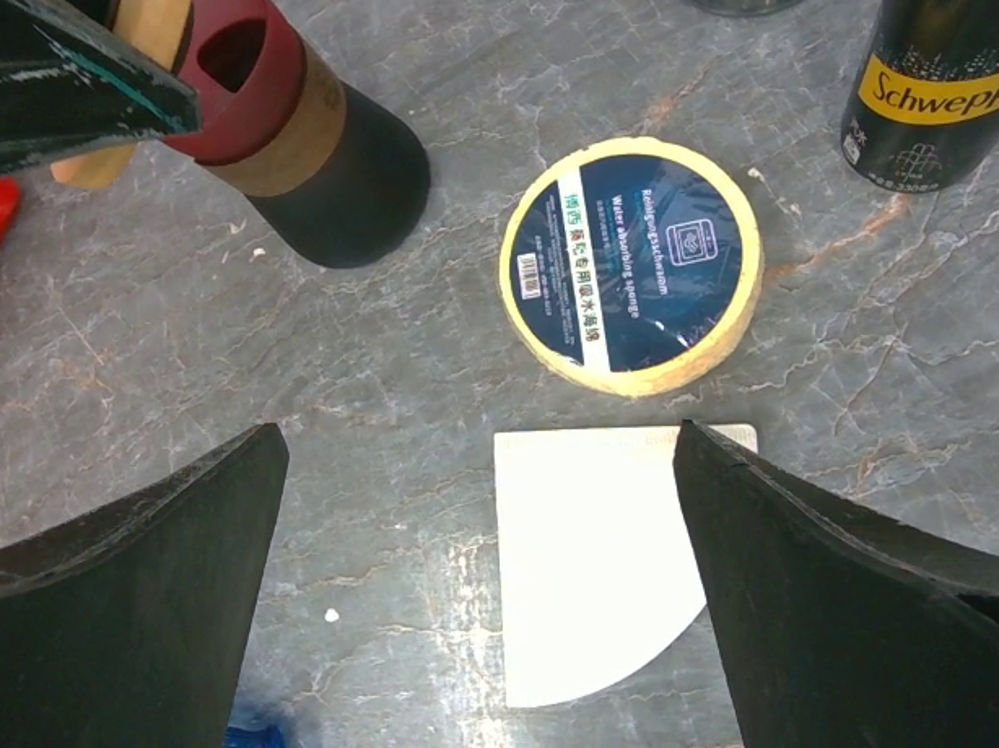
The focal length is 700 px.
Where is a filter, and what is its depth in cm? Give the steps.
Pixel: (597, 561)
Endpoints: (594, 429), (607, 687)
Span in the image = sqrt((607 - 594)^2 + (687 - 429)^2) = 258 px
Physical span: about 10.8 cm
Depth = focal length * physical span / span in the image = 700 * 10.8 / 258 = 29.3 cm
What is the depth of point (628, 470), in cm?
30.5
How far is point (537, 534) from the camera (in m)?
0.313
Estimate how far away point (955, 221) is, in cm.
28.7
